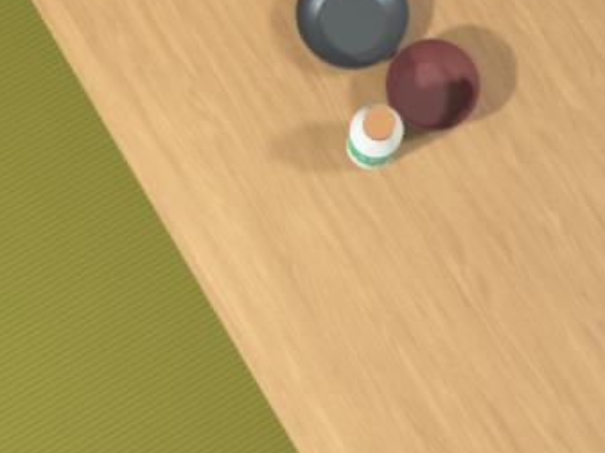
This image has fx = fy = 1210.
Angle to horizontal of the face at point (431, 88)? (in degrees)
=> about 0°
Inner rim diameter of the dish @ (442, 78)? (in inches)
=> about 3.6 inches
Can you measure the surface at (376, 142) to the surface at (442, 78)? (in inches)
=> about 5.4 inches
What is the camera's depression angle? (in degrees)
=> about 83°
